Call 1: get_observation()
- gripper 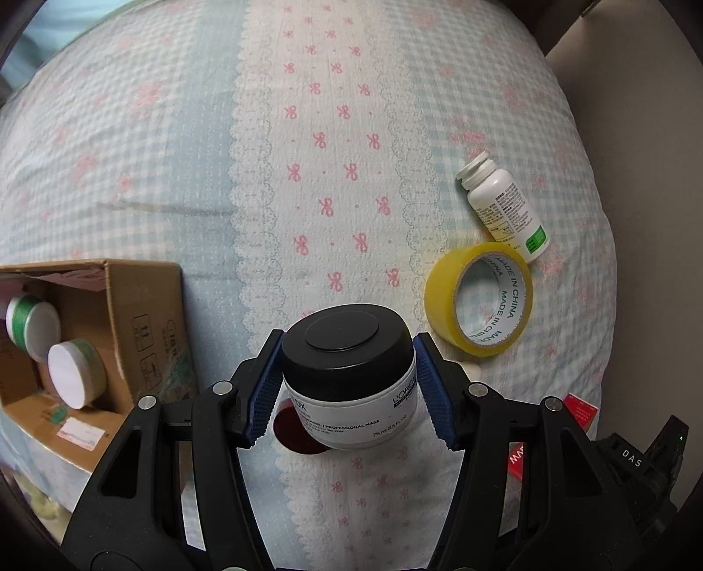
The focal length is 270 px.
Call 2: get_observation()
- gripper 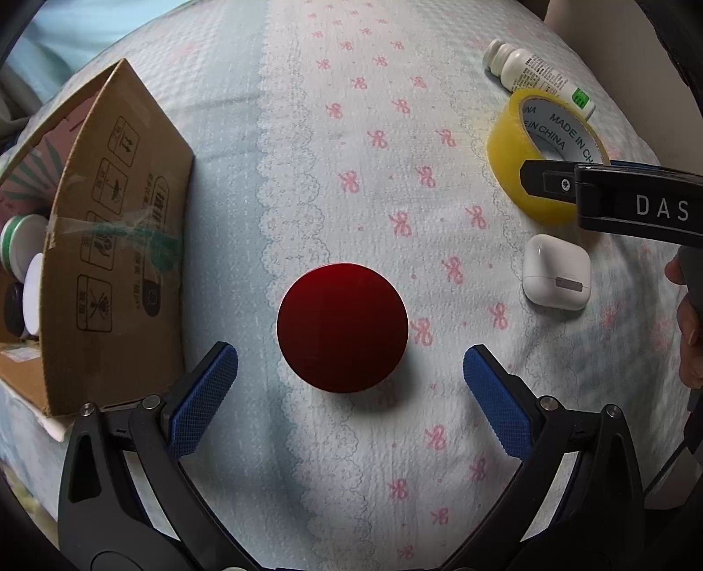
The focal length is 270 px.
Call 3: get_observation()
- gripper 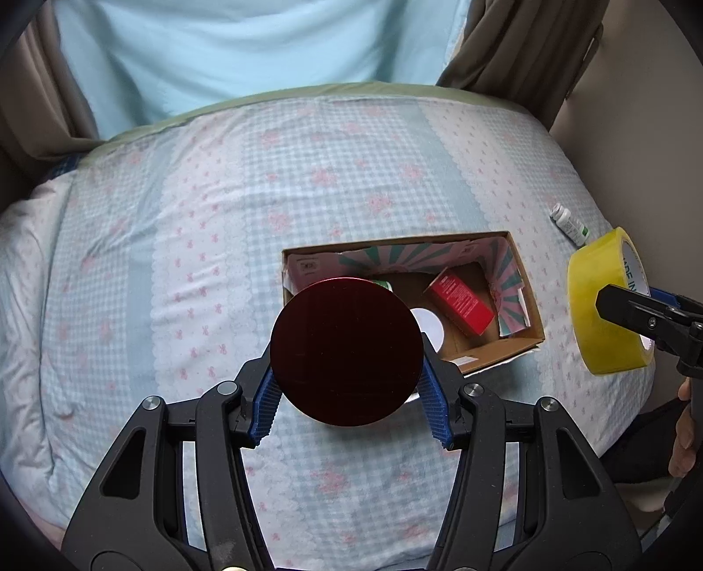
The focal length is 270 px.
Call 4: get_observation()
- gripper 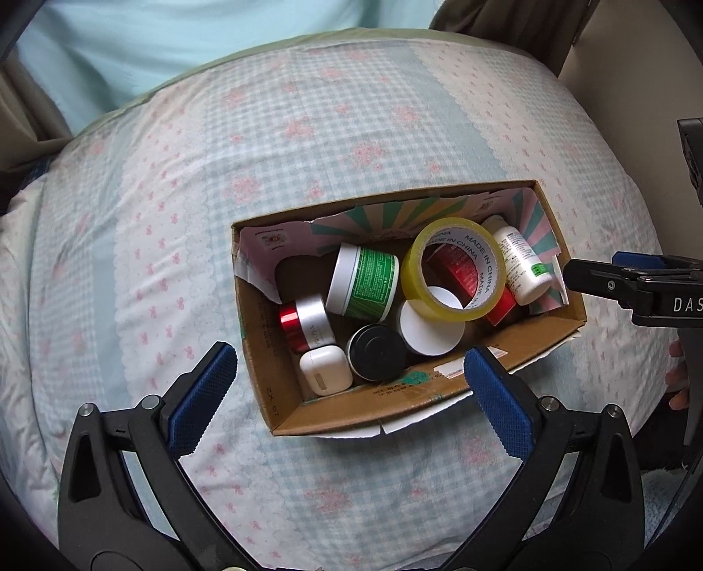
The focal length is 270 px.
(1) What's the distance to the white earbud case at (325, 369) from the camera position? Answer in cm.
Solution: Roughly 23.3 centimeters from the viewpoint.
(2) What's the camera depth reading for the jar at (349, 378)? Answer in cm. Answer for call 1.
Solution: About 8.2 centimeters.
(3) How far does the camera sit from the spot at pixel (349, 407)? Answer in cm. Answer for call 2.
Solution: Looks like 12.7 centimeters.
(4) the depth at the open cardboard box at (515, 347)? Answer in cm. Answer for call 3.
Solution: 29.3 centimeters or so.
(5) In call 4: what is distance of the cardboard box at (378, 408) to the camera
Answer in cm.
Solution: It's 18.4 centimeters away.
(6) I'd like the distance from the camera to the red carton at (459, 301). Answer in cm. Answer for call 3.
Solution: The depth is 35.7 centimeters.
